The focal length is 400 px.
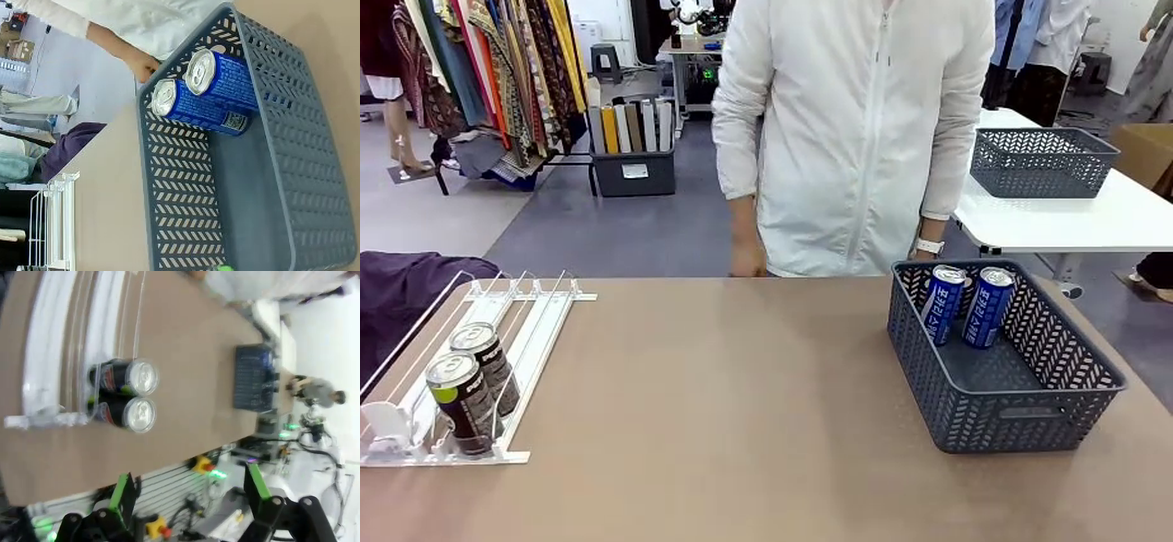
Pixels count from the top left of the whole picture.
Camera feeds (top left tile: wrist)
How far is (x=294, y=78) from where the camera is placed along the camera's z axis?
43.1cm

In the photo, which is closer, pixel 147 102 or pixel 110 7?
pixel 147 102

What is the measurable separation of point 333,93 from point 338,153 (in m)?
0.071

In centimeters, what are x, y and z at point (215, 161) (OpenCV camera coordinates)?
(5.4, 3.8, 59.1)

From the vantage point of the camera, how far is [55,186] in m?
1.189

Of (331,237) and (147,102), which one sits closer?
(331,237)

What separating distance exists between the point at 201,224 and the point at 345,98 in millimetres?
251

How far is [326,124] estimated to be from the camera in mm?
437

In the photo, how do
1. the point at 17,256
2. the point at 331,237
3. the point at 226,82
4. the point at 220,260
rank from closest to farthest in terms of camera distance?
the point at 331,237 → the point at 226,82 → the point at 220,260 → the point at 17,256

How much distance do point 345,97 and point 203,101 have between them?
180 mm

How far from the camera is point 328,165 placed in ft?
1.320

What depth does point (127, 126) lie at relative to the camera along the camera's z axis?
2.832ft

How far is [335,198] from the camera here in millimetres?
386

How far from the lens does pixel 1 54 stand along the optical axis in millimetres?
5225

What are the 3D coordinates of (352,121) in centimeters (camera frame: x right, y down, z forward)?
(19.4, -1.6, 41.4)

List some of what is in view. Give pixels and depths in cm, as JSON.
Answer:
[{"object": "basket", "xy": [202, 239], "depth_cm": 52.2}, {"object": "blue cans", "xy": [208, 92], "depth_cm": 46.9}]

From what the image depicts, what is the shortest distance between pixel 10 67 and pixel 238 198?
5.355 meters

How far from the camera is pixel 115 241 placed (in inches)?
32.38
